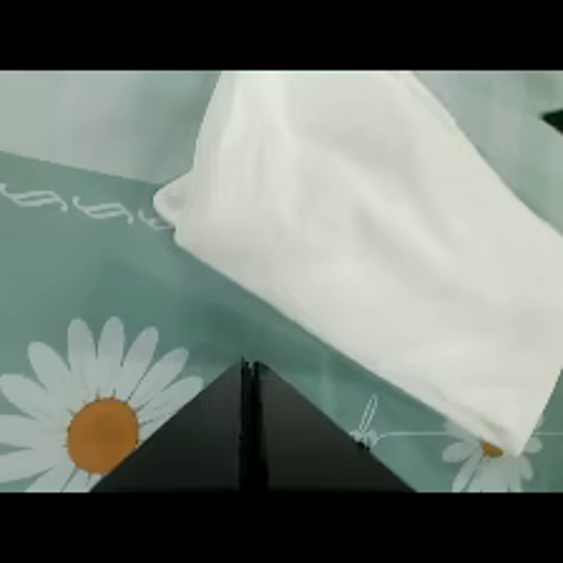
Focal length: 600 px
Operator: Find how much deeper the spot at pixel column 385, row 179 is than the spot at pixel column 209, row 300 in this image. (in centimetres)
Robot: approximately 6.3 centimeters
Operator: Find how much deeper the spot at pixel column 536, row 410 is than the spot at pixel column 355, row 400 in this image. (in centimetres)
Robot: approximately 8.9 centimeters
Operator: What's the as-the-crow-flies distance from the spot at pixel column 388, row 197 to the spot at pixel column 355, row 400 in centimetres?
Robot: approximately 13.9 centimeters
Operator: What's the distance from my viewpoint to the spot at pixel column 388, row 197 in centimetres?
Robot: approximately 41.0 centimeters
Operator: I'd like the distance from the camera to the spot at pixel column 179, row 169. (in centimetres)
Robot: approximately 33.9 centimeters
